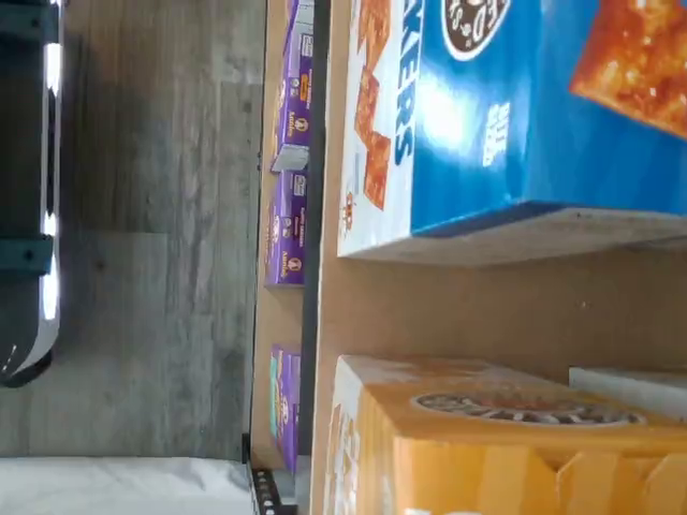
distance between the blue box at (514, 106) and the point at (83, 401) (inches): 39
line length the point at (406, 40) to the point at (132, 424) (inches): 36
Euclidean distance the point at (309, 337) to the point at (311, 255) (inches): 2
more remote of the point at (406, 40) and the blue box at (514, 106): point at (406, 40)
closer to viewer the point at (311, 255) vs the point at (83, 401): point at (311, 255)
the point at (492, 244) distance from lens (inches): 9
